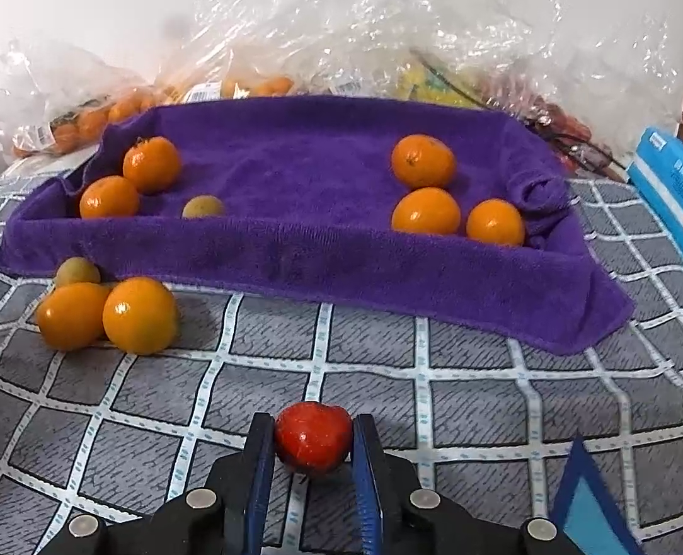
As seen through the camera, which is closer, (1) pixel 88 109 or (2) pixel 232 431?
(2) pixel 232 431

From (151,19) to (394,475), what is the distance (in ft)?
1.832

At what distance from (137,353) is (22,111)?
330 millimetres

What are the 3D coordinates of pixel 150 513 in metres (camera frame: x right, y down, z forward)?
(-0.064, 0.079, 0.102)

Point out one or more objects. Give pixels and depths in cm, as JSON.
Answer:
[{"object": "small red fruit", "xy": [312, 445], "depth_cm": 10.1}]

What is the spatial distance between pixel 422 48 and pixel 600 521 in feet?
1.259

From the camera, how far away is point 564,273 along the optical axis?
0.493 ft

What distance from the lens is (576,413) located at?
126 millimetres

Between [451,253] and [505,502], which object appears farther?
[451,253]

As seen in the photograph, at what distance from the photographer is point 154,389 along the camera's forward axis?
0.463 feet

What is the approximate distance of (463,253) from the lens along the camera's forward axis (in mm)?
155

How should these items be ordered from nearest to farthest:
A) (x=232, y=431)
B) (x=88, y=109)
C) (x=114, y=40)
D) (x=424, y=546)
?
1. (x=424, y=546)
2. (x=232, y=431)
3. (x=88, y=109)
4. (x=114, y=40)

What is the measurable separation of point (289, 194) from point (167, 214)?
0.080 m

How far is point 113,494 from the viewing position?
10.4 cm

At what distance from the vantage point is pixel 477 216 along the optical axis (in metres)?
0.191

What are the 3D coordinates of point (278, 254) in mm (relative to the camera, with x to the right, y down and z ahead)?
(-27, -10, 169)

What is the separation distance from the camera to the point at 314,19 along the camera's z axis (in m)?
0.349

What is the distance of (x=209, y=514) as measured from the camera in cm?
6.5
